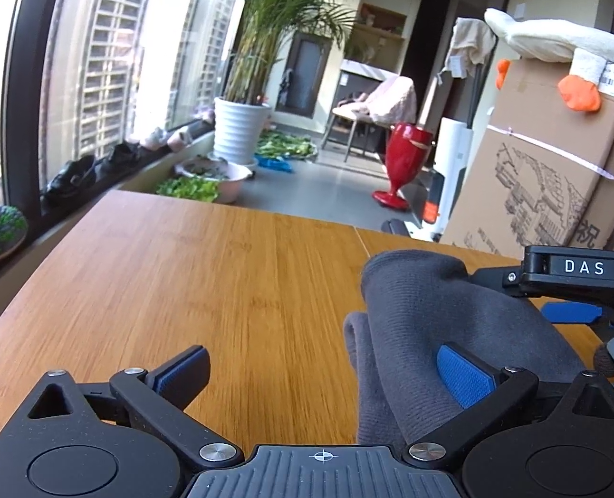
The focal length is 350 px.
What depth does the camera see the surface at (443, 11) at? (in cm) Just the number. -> 307.9
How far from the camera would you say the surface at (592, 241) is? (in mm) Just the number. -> 488
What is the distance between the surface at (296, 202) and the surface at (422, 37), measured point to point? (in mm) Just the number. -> 2842
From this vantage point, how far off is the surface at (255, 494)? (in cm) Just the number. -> 4.8
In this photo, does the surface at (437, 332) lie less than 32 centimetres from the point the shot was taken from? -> Yes
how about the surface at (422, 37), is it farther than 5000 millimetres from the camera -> No
